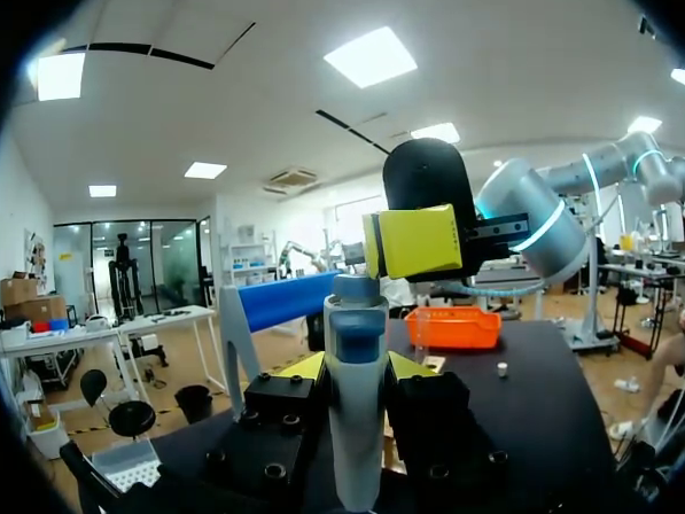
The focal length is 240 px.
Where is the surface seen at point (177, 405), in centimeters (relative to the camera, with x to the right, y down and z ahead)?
(-137.9, 120.0, 137.5)

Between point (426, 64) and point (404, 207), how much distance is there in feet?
7.43

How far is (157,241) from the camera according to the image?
14.612 feet

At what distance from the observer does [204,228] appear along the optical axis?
17.669ft

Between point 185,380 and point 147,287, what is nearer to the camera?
point 185,380

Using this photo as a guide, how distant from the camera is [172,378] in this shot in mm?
1829

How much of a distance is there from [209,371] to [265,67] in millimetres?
2906

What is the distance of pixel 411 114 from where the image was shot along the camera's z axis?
2.46m

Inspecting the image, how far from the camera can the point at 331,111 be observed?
2.37m

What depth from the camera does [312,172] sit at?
14.057 ft

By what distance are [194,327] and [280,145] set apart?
8.214 ft

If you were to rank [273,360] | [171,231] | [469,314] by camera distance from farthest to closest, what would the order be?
1. [171,231]
2. [273,360]
3. [469,314]

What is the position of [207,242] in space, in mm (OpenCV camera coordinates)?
(-3434, -375, 5500)

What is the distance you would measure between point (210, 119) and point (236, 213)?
295.8cm

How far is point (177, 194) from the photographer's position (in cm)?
407.7

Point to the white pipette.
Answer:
(355, 400)

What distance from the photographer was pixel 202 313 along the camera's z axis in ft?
5.11

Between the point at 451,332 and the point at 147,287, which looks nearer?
the point at 451,332
